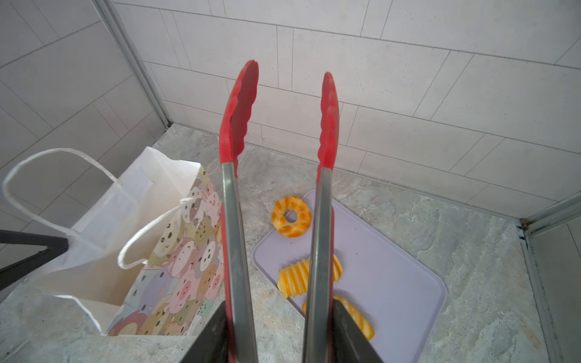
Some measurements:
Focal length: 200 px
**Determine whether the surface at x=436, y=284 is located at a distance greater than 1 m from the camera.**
No

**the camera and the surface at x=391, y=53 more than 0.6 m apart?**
No

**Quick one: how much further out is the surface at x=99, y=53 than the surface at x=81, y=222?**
~0.287 m

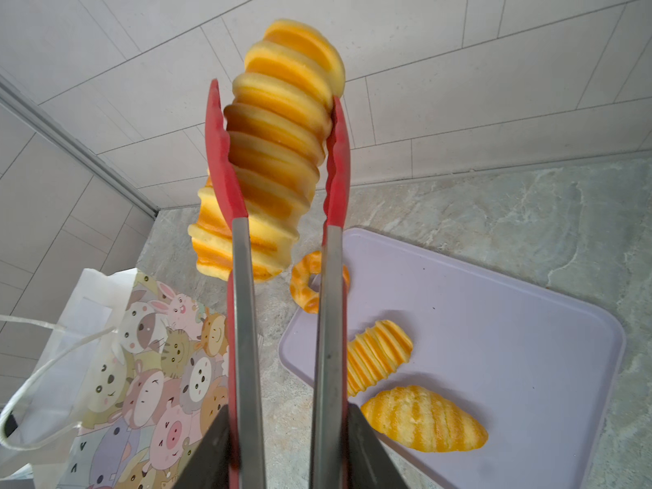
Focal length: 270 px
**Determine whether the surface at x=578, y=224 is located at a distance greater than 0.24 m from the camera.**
Yes

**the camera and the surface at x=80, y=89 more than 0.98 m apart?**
No

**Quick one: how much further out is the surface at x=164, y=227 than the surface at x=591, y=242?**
~0.294 m

